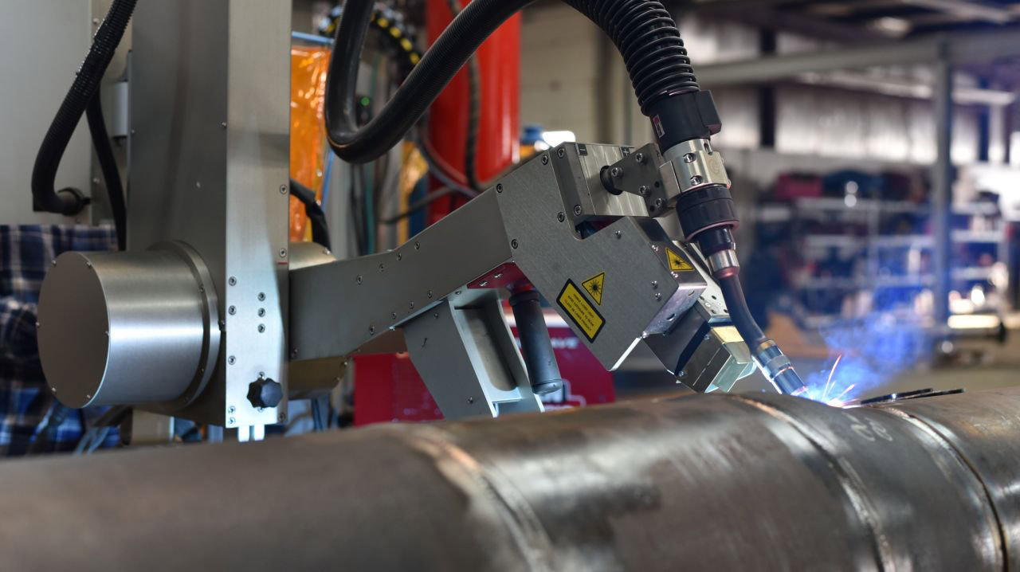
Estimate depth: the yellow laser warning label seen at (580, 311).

Approx. 1.58 m

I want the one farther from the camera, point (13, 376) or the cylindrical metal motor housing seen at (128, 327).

Point (13, 376)

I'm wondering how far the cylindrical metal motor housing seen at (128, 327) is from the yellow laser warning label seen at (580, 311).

Approx. 0.60 m

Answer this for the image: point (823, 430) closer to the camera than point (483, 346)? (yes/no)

Yes

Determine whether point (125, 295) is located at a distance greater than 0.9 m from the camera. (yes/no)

Yes

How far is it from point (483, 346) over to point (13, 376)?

Approx. 1.32 m

